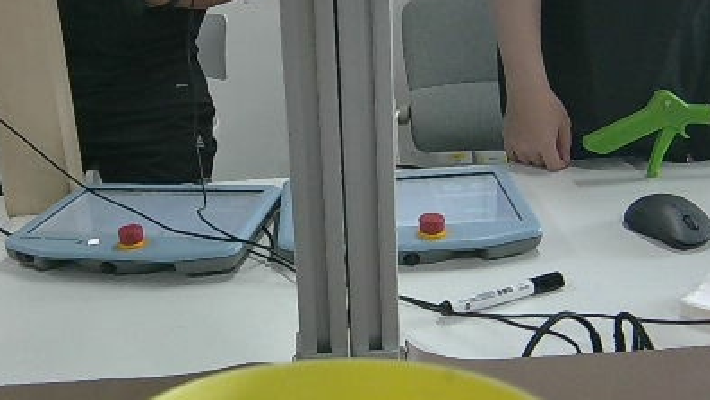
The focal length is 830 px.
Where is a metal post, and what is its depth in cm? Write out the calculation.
Location: (329, 31)
Edges: (282, 43), (389, 38)
Size in pixels = sqrt((389 - 282)**2 + (43 - 38)**2) = 107 px
Real size ~ 6.0 cm
Depth = focal length * real size / size in pixels = 830 * 6.0 / 107 = 46.5 cm
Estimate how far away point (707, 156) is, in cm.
119.9
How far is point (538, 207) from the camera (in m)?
1.06
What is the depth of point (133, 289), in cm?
92.2
